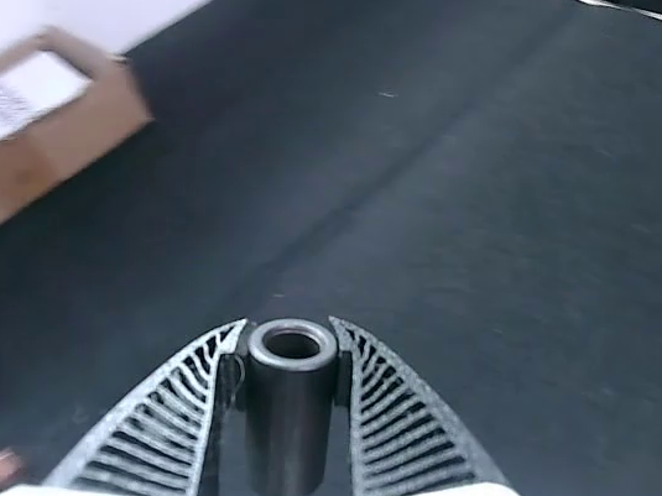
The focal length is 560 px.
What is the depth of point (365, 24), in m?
0.456
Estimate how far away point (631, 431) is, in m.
0.225
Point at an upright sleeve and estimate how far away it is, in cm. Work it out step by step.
Pixel: (288, 418)
Edge pixels: (241, 408), (330, 411)
Apparent span = √((330 - 241)² + (411 - 408)²) = 89 px
Physical span ≈ 2.0 cm
Depth = focal length × physical span / apparent span = 560 × 2.0 / 89 = 12.6 cm
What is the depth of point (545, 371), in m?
0.248
